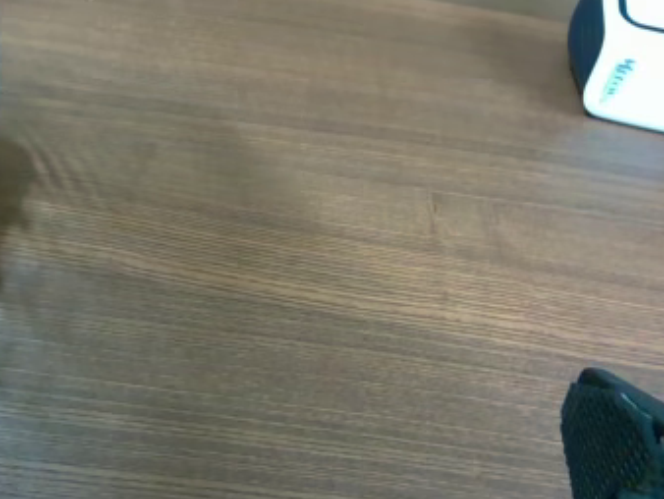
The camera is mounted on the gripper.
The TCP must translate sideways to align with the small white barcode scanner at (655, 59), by 0.279 m right.
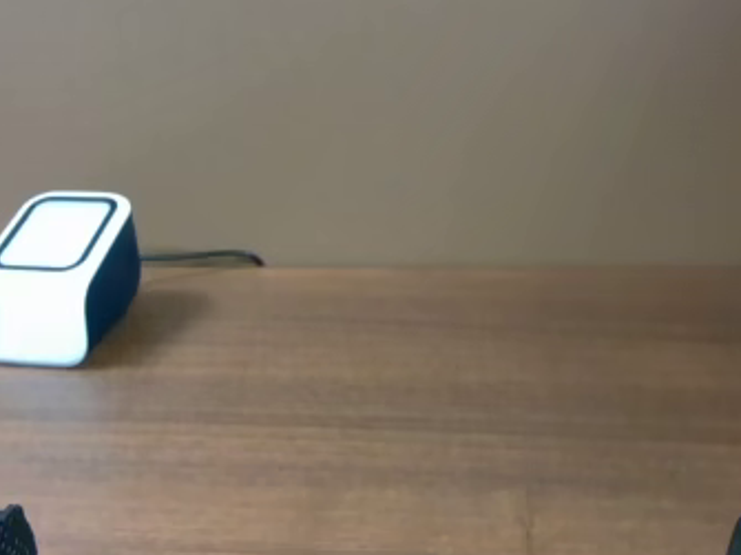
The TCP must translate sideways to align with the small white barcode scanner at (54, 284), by 0.220 m left.
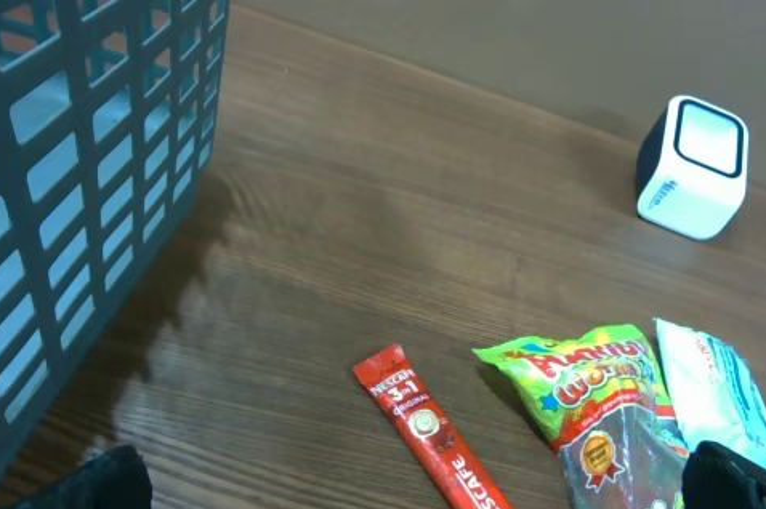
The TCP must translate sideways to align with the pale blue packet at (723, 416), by 0.192 m right.
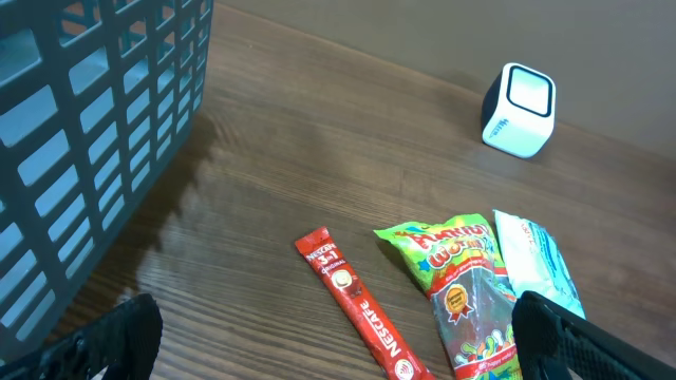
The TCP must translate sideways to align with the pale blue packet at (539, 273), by 0.192 m right.
